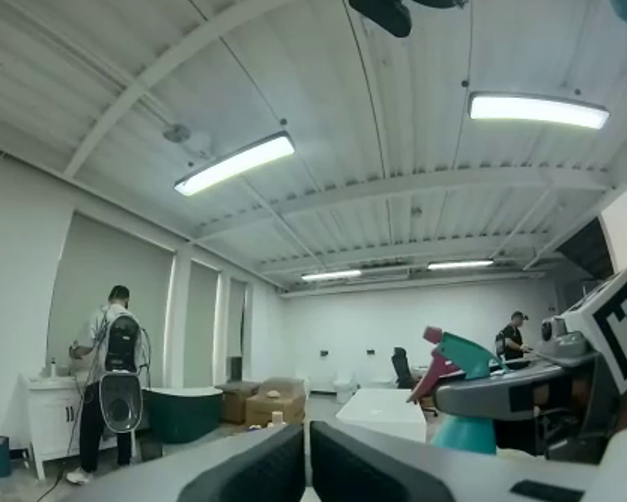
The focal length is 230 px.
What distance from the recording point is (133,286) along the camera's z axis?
2.377m

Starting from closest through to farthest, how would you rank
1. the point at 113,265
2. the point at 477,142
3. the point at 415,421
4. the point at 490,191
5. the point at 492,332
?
the point at 415,421 < the point at 477,142 < the point at 113,265 < the point at 490,191 < the point at 492,332

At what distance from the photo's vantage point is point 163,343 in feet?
8.426

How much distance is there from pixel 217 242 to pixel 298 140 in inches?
92.22

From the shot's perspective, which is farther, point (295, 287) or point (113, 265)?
point (295, 287)

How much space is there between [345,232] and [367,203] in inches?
30.33

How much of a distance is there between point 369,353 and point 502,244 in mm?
3210

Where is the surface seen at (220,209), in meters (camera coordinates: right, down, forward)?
(-1.221, -0.581, 2.923)

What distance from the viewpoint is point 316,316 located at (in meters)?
4.839

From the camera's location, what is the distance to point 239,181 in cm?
216.4

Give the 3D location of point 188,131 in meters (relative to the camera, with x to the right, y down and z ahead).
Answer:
(-0.817, -0.846, 1.390)

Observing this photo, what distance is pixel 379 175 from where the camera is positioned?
2387mm

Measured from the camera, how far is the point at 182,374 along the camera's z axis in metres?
2.526

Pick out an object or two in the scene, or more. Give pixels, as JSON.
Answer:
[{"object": "spray bottle", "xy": [466, 433]}]

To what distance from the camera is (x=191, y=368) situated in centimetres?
278.5

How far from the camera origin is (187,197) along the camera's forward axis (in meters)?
2.615

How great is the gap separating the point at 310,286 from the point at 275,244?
1485 millimetres

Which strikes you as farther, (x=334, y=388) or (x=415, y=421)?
(x=334, y=388)
